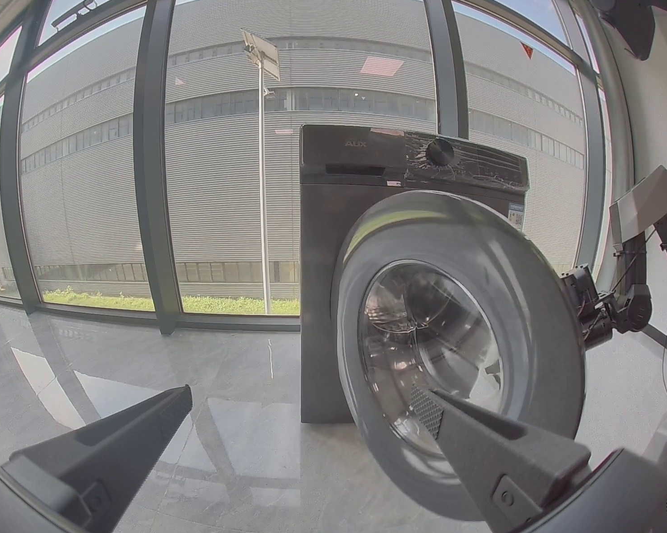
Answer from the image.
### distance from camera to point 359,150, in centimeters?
44.0 cm

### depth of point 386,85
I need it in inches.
38.4 in

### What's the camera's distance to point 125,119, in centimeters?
80.2 cm

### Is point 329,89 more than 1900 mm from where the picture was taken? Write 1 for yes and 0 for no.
0

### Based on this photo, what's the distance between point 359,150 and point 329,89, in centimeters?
79.6 cm

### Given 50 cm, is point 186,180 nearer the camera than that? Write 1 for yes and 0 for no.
0

